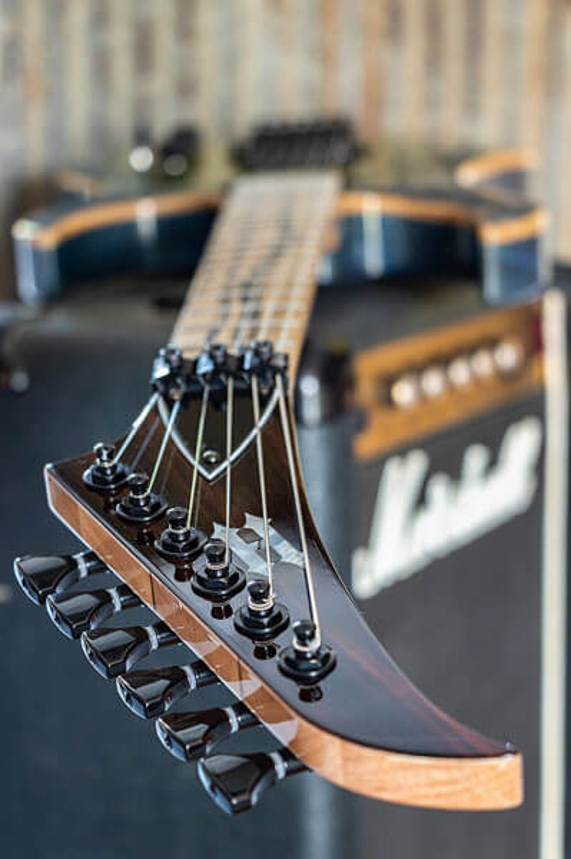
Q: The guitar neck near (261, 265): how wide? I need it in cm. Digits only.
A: 5.8
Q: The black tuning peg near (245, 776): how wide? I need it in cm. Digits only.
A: 1.7
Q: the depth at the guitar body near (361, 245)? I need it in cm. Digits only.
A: 98.2
